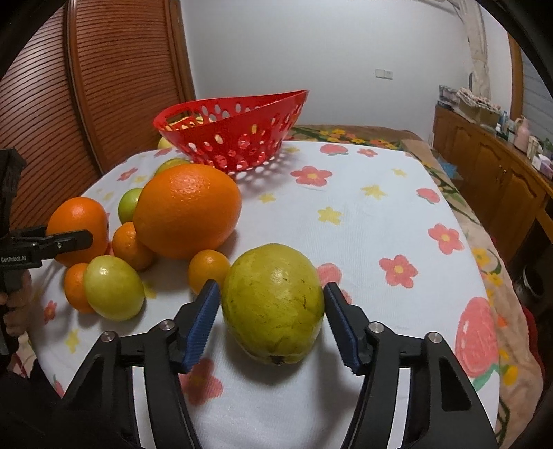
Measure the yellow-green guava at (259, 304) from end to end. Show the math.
Actual size ≈ 5.2 cm
Edges: (221, 307), (324, 301)
Apparent size = √((324 - 221)² + (307 - 301)²) = 103 px
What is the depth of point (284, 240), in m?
0.190
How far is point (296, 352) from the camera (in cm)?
8.9
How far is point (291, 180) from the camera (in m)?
0.267
